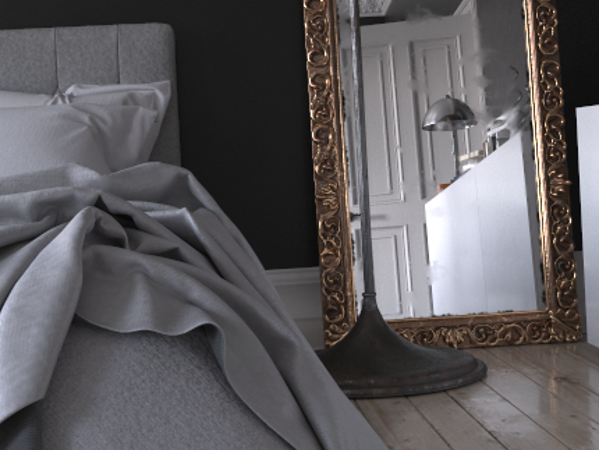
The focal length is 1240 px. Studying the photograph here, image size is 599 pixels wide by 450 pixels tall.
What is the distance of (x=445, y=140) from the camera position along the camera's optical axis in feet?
15.6

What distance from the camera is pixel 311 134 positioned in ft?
15.4

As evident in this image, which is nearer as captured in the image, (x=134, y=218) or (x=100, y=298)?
(x=100, y=298)

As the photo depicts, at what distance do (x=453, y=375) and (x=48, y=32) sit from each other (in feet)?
6.45

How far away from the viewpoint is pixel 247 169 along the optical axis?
15.8 ft

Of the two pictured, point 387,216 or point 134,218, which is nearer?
point 134,218

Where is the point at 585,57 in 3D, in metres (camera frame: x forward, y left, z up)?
(4.92, -1.14, 0.67)

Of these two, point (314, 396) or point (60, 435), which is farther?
point (314, 396)

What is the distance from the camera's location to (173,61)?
4650 mm

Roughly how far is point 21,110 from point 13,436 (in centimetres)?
238

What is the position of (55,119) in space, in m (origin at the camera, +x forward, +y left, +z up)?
(4.12, 0.82, 0.35)

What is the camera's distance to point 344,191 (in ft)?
15.4

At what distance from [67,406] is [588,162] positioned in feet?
8.94

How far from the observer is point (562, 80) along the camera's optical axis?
4.92 meters

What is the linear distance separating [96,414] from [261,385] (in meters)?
0.30

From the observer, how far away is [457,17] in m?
4.76

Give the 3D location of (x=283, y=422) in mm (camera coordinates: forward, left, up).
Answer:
(2083, 27, -331)

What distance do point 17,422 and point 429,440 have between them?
1.58m

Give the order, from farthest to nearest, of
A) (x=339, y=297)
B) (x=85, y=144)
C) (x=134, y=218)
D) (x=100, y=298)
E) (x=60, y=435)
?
(x=339, y=297), (x=85, y=144), (x=134, y=218), (x=100, y=298), (x=60, y=435)

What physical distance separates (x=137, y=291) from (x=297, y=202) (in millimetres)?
2735

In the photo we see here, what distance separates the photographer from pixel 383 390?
3859mm

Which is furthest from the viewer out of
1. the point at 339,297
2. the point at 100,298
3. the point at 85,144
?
the point at 339,297

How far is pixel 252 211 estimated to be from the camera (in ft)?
15.9
